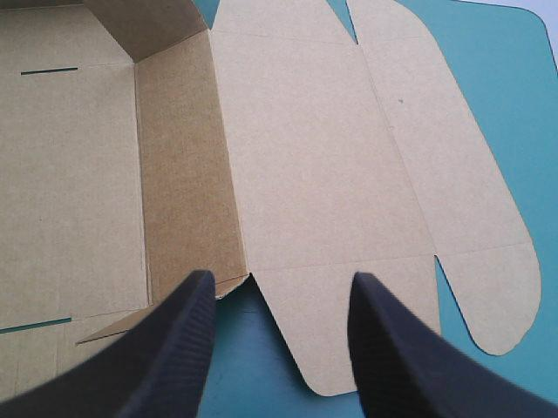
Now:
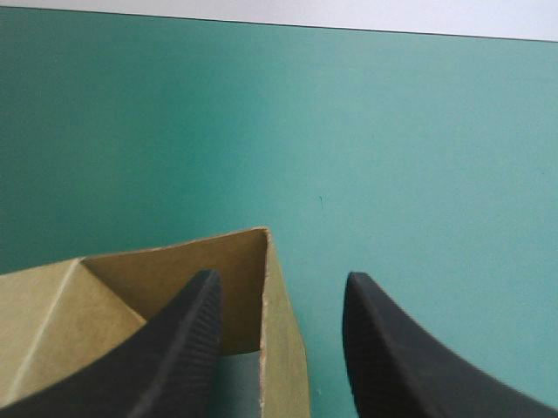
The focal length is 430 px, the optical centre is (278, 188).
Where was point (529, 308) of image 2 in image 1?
[450, 191]
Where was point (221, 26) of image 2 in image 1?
out of view
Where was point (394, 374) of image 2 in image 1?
on the gripper
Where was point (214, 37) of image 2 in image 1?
out of view
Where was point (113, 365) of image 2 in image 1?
on the gripper
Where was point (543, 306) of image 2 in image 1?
[461, 189]
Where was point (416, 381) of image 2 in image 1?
on the gripper
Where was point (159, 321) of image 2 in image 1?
on the gripper
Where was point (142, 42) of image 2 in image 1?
out of view
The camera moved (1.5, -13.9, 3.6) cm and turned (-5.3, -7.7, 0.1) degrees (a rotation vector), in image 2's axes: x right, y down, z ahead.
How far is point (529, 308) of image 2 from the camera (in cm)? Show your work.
Same point in image 1: (450, 191)
Lens distortion: small
Corrected for the turn = (450, 191) rotated by (5.3, 7.7, -0.1) degrees = (522, 150)
Parallax in y = 150 - 308 = -158 px
Pixels from centre = 150 - 188 = -38 px
Depth = (focal length * move down - pixels from centre * move ahead) / parallax = (430 * (-13.9) - (-38) * 3.6) / (-158) = (-5977 - (-136.8)) / (-158) = -5840.2 / (-158) = 37.0 cm
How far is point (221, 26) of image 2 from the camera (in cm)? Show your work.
Same point in image 1: out of view, so can't triangulate
Depth by eye ~ 52.1 cm
